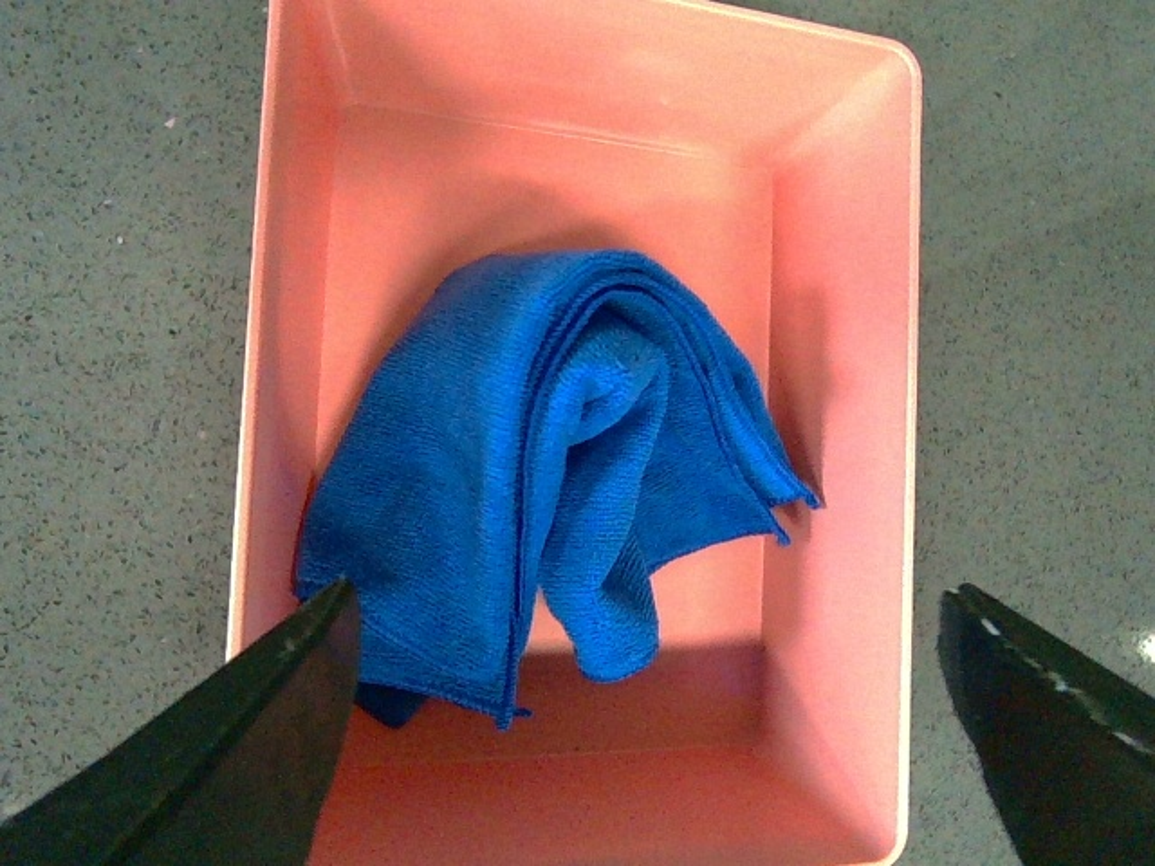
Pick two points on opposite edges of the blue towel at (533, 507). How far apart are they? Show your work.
True span ≈ 16.8 cm
Edges: (393, 348), (657, 647)
Apparent span = √((657 − 393)² + (647 − 348)²) = 399 px
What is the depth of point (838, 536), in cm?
31.8
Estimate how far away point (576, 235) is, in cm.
36.0
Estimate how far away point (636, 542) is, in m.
0.301
